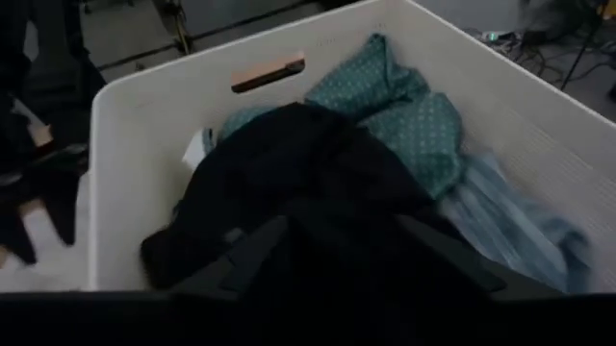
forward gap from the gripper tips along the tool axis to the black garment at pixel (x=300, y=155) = 12 cm
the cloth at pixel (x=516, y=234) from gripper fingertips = 15 cm
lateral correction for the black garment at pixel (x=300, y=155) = Left
